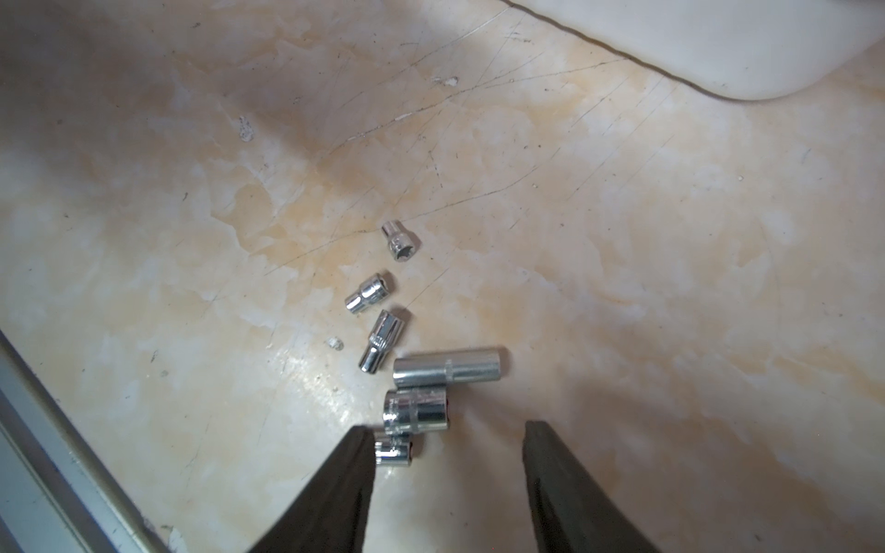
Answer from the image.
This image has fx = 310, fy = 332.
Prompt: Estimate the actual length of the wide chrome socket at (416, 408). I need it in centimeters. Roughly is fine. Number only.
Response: 3

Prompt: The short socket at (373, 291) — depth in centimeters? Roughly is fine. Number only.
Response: 14

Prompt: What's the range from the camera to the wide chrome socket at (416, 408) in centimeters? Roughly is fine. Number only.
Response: 13

